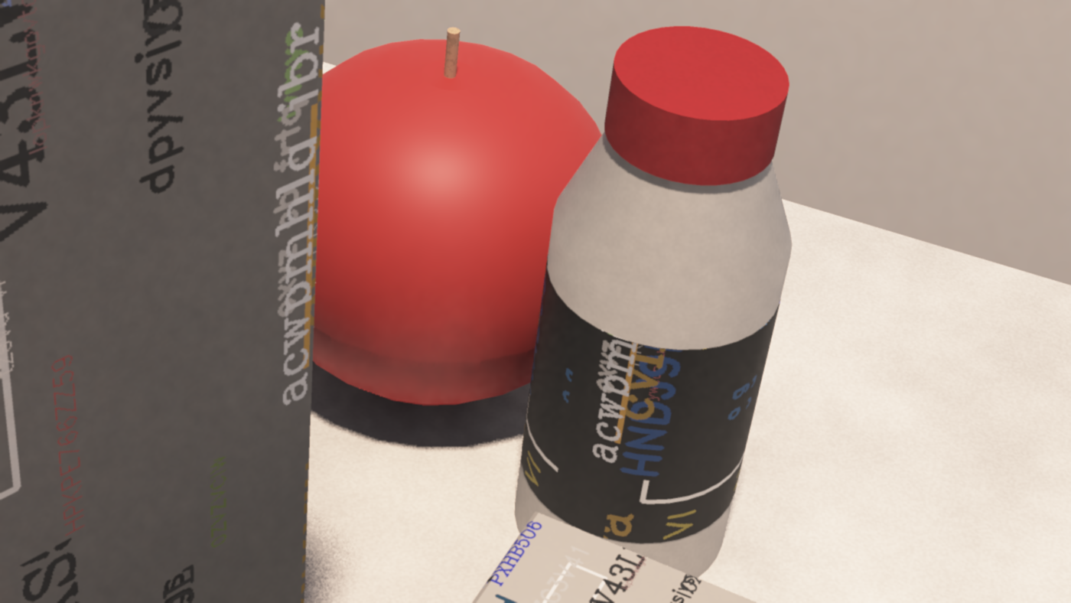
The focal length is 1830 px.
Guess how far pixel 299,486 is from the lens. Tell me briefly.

Estimated at 11.0 in.

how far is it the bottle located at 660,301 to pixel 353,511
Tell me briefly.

Close to 3.6 in.

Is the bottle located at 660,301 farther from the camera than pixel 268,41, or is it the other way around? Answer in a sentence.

The farther one is the bottle located at 660,301.

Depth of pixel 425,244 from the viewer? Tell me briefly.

13.8 in.

